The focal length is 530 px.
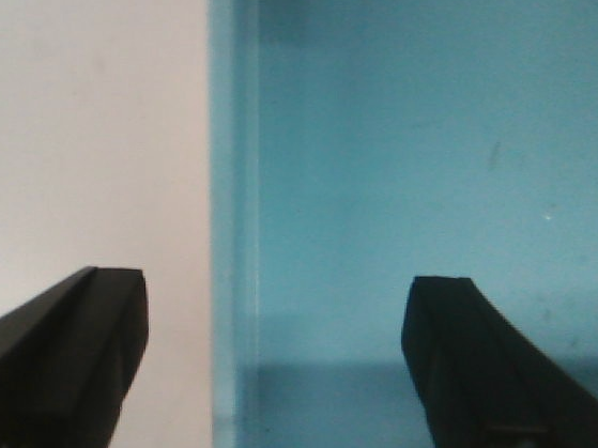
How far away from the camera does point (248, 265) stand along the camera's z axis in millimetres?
215

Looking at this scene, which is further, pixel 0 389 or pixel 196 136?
pixel 196 136

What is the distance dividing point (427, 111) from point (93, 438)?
16.6cm

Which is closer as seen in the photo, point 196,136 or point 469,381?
point 469,381

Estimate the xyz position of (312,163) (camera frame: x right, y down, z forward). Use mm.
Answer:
(5, -24, 207)

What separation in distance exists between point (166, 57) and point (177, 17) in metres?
0.015

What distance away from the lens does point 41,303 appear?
93mm

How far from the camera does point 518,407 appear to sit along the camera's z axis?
0.078 meters

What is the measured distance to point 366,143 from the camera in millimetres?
207

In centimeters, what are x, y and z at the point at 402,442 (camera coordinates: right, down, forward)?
(4.4, 9.3, 23.6)

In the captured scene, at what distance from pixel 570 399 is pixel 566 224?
16.0cm

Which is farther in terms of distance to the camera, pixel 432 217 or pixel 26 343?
pixel 432 217

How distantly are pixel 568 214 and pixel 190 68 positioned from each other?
16.2cm

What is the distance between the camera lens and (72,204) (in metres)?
0.216

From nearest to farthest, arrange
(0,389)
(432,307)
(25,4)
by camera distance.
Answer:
(0,389) < (432,307) < (25,4)

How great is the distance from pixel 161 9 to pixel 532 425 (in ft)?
0.604

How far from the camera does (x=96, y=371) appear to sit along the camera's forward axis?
0.083 metres

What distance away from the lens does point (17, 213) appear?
21.5 cm

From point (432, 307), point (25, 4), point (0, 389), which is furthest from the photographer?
point (25, 4)

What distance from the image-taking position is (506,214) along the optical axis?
0.218 metres

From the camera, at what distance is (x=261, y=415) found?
0.234 metres

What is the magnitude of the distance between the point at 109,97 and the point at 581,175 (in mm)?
190

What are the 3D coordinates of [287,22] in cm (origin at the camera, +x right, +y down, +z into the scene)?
(-0.4, -7.5, 19.4)
